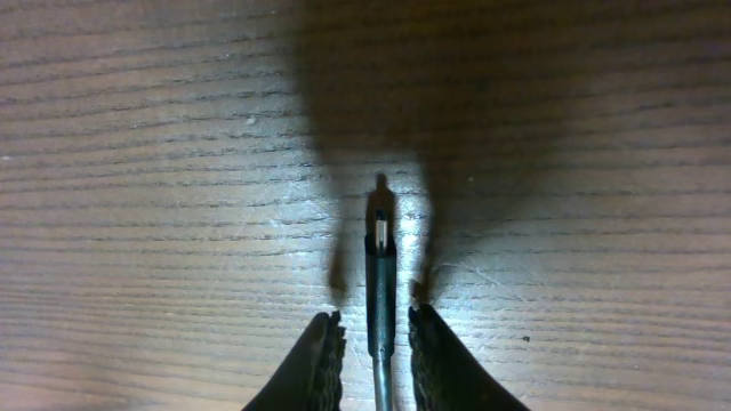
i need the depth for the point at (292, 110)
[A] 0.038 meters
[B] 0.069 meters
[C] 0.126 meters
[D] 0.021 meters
[B]

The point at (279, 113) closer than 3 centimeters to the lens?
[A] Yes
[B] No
[B]

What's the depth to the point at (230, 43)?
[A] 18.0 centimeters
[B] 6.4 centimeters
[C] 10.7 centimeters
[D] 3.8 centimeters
[B]

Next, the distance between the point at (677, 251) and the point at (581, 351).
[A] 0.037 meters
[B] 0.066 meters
[A]

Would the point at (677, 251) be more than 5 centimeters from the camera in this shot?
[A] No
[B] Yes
[B]

